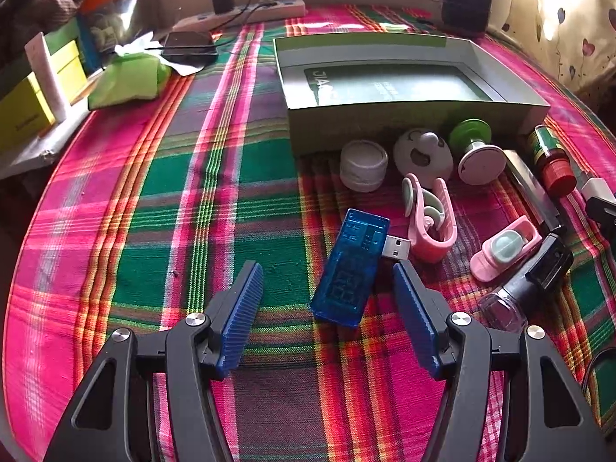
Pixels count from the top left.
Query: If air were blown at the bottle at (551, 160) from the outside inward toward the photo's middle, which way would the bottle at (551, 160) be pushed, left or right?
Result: Left.
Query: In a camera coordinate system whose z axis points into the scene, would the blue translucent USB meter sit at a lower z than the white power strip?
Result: Yes.
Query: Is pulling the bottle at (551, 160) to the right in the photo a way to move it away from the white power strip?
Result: Yes.
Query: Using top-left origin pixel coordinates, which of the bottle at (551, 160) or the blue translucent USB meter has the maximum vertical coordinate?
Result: The blue translucent USB meter.
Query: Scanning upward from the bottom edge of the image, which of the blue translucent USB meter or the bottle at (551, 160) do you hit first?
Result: The blue translucent USB meter.
